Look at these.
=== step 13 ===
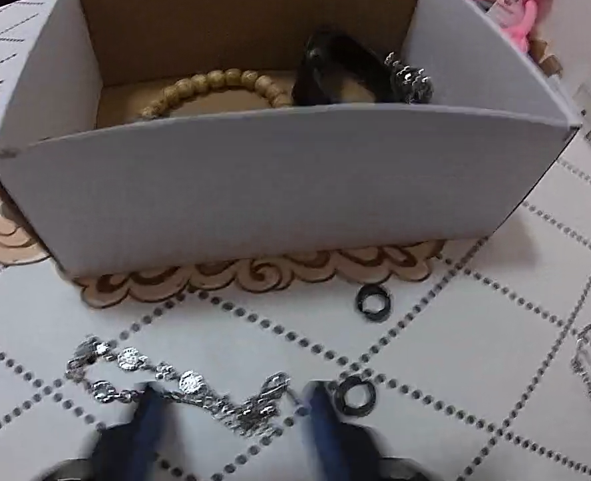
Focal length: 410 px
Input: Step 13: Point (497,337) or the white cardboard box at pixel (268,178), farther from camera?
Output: Point (497,337).
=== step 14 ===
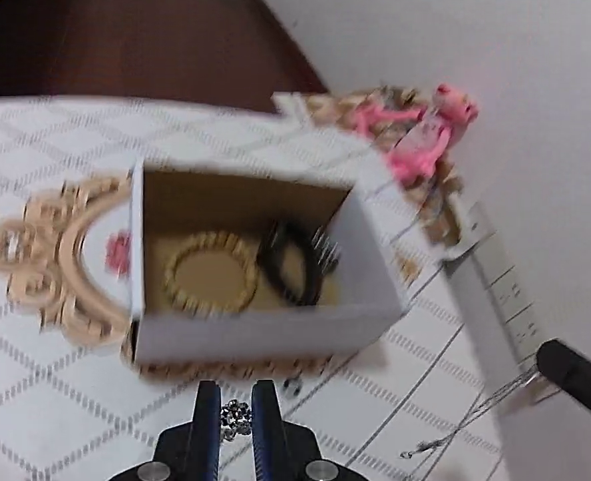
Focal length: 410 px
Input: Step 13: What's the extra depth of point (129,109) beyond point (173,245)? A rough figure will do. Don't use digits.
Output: Five centimetres.
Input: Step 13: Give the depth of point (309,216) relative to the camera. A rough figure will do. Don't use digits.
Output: Thirteen centimetres.
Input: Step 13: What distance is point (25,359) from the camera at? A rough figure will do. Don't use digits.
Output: Twelve centimetres.
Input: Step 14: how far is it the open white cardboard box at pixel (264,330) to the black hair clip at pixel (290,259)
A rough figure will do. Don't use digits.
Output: Twelve centimetres.
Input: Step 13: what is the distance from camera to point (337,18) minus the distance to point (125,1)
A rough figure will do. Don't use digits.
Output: Three centimetres.
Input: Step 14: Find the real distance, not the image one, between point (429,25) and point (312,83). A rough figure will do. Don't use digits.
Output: Sixty-seven centimetres.
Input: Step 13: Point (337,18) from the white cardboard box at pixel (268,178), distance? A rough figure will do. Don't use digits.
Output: Thirteen centimetres.
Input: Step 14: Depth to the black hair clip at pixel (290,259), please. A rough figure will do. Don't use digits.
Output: Thirty-five centimetres.
